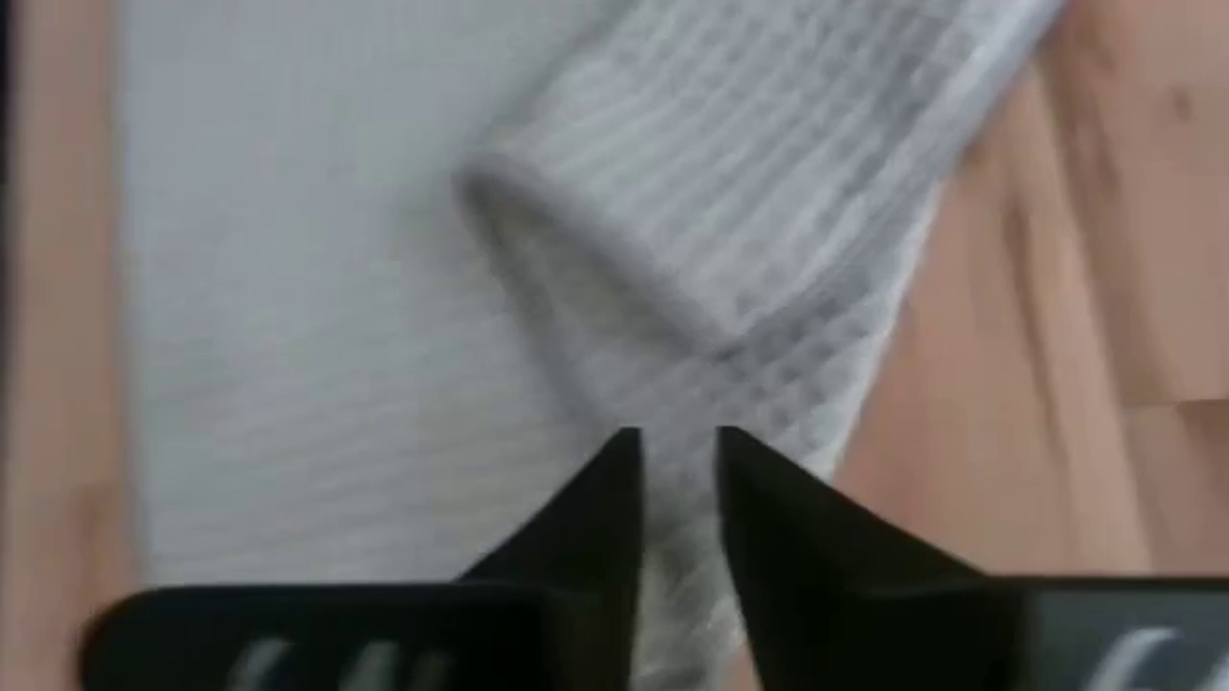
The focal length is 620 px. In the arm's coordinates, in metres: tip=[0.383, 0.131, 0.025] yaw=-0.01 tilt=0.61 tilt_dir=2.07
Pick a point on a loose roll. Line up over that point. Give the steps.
Loose roll: at (771, 192)
Where the gripper would land: (703, 454)
Error right in the image ≈ 0.015 m
Error up in the image ≈ 0.052 m
Image right, in the arm's axes = (cos(yaw), sin(yaw)) = (cos(-0.01), sin(-0.01)) = (1.000, -0.010)
Image up, in the arm's axes = (-sin(yaw), cos(yaw)) = (0.010, 1.000)
Move = error right × image right + error up × image up = 0.015 × (1.000, -0.010) + 0.052 × (0.010, 1.000) = (0.016, 0.052) m
New position = tip + move = (0.383, 0.131) + (0.016, 0.052) = (0.399, 0.183) m
Length of the move = √(0.016² + 0.052²) = 0.054 m
Lined up to begin with (within 0.02 m)? 0.054 ≥ 0.02, so no
